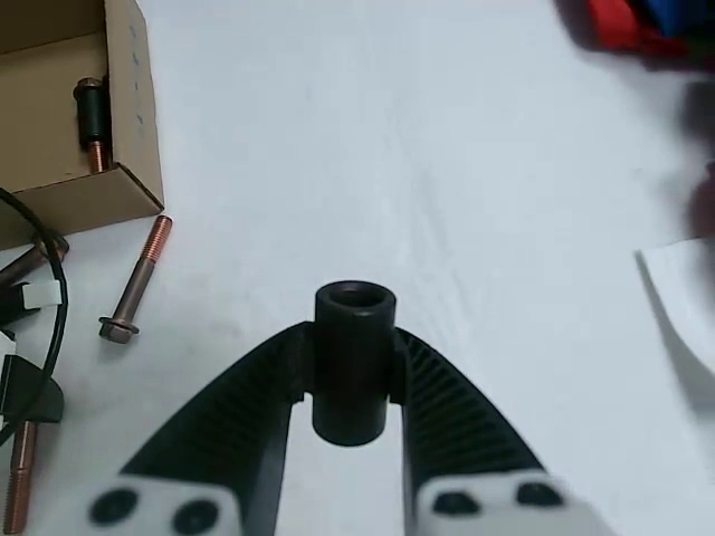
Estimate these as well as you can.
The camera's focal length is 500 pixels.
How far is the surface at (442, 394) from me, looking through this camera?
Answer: 10.8 centimetres
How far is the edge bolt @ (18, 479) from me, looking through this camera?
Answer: 24.8 centimetres
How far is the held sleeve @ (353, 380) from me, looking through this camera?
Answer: 12.8 centimetres
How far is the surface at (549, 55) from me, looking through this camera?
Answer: 32.0 centimetres
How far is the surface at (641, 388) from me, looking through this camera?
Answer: 25.1 centimetres
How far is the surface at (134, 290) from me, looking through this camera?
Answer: 27.5 centimetres
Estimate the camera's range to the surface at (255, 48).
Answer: 33.8 centimetres
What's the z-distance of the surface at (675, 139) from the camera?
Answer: 29.5 centimetres
